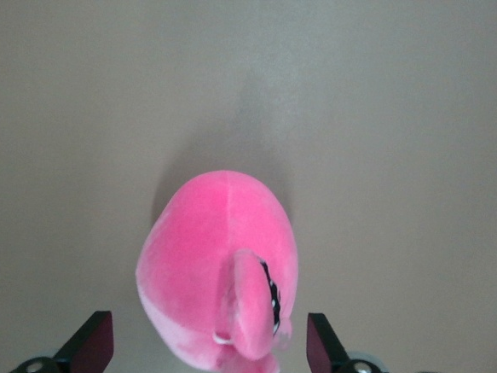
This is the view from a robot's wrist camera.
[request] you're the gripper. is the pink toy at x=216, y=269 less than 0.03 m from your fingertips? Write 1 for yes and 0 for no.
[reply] 0
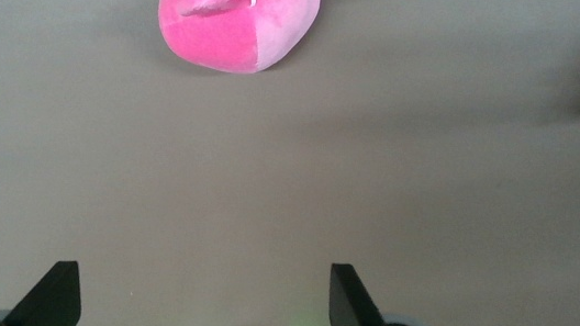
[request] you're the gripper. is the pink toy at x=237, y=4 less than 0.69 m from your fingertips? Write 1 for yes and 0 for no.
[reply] 1
